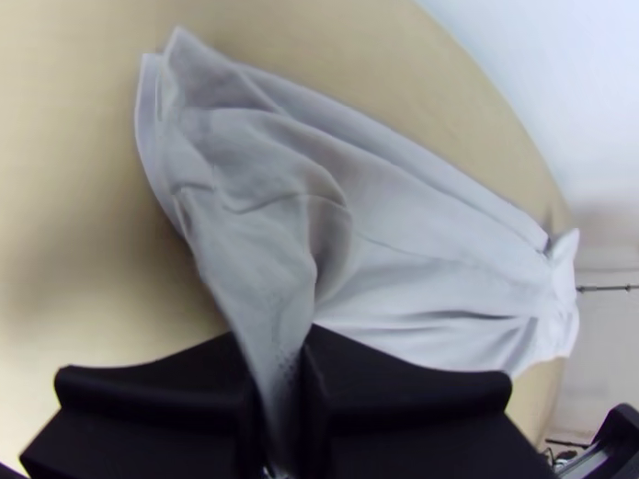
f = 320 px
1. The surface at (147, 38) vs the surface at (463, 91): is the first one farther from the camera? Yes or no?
no
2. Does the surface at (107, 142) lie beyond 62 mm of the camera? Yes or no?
yes
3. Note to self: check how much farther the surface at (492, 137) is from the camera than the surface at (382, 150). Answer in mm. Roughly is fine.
124 mm
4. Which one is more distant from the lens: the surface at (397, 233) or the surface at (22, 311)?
the surface at (397, 233)
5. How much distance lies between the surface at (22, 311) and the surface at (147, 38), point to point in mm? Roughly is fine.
113 mm
